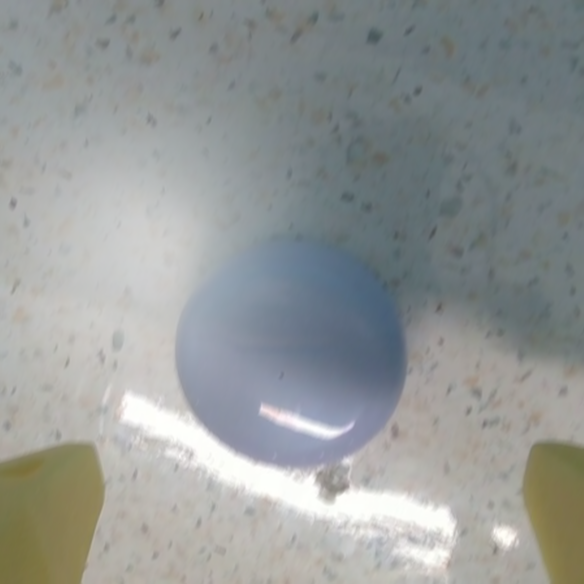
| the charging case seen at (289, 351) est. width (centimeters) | 4.8 |
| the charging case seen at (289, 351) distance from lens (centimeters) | 10.0 |
